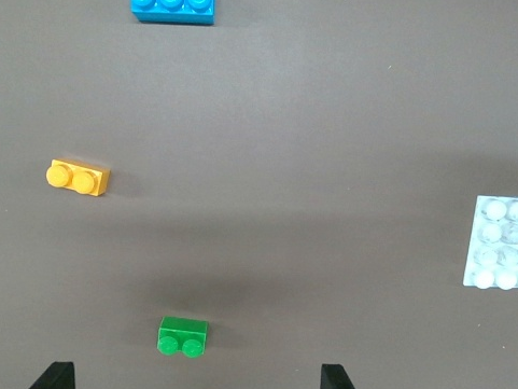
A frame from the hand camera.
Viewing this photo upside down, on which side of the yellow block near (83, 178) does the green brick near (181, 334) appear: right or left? Left
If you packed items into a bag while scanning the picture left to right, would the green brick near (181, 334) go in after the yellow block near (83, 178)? Yes
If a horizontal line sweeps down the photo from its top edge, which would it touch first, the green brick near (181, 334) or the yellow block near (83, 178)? The yellow block
